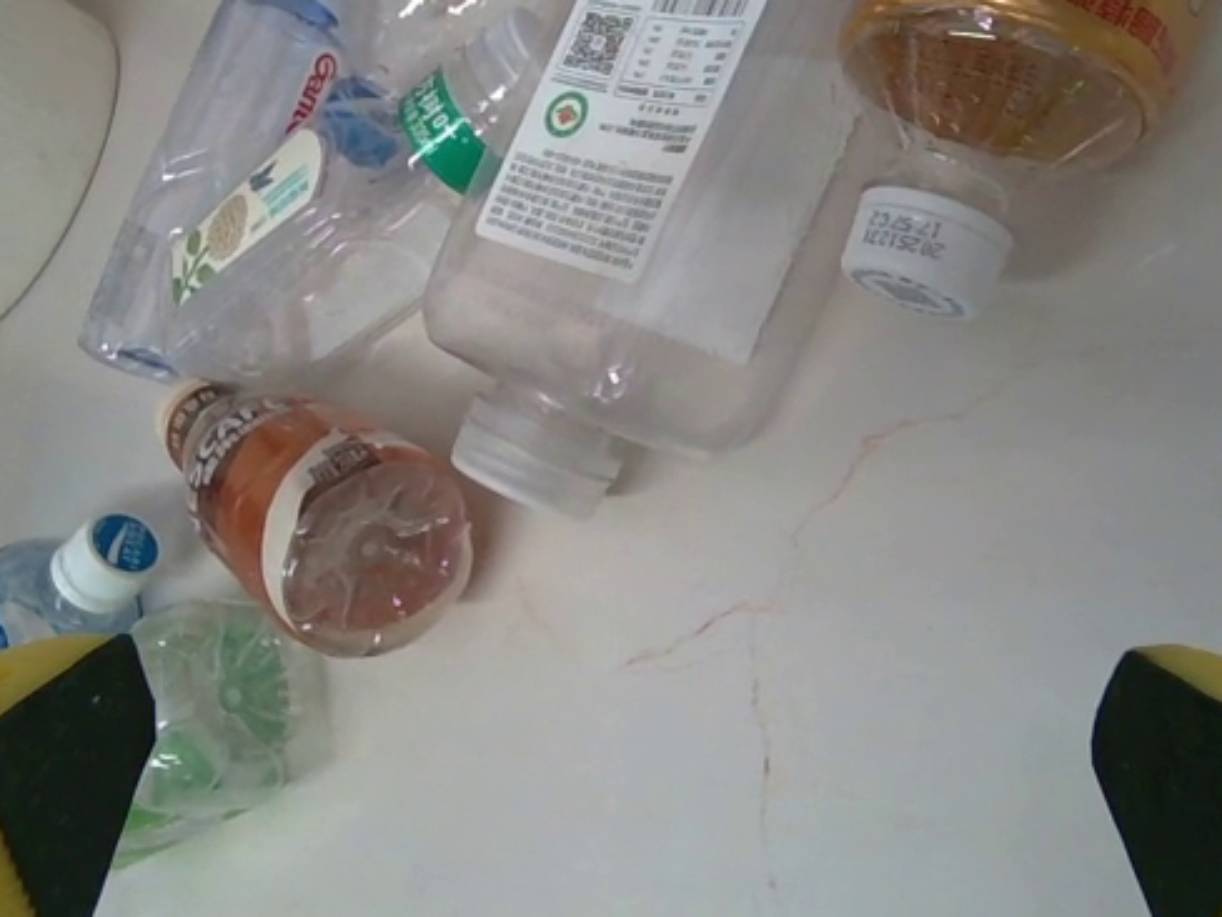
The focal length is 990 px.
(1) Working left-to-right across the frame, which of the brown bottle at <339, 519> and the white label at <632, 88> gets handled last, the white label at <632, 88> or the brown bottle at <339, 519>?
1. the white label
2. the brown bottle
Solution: 1. the white label
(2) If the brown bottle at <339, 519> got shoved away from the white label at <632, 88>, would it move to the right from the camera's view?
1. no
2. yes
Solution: 1. no
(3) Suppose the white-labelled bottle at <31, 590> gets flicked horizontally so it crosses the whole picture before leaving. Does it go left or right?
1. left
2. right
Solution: 2. right
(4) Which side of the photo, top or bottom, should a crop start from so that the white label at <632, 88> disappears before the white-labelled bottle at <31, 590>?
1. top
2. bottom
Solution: 1. top
